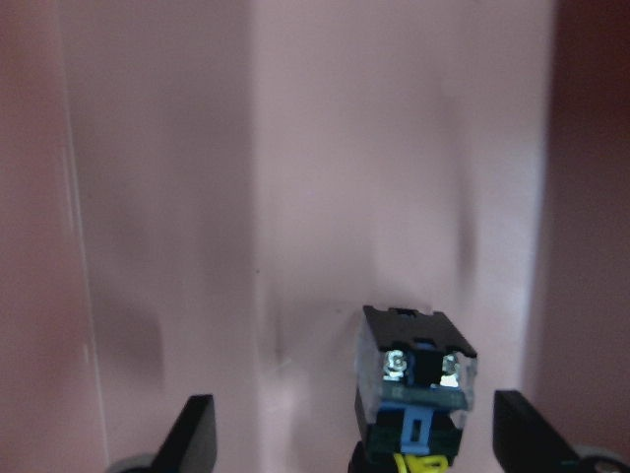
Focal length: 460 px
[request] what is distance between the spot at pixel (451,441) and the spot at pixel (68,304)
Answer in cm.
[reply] ~12.9 centimetres
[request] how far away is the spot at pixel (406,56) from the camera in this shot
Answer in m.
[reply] ~0.147 metres
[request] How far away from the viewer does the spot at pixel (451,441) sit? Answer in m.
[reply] ~0.138 metres
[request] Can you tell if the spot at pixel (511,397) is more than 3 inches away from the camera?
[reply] yes
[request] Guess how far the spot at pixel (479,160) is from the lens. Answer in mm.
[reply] ~155 millimetres
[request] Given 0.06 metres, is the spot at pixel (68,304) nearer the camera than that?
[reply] no
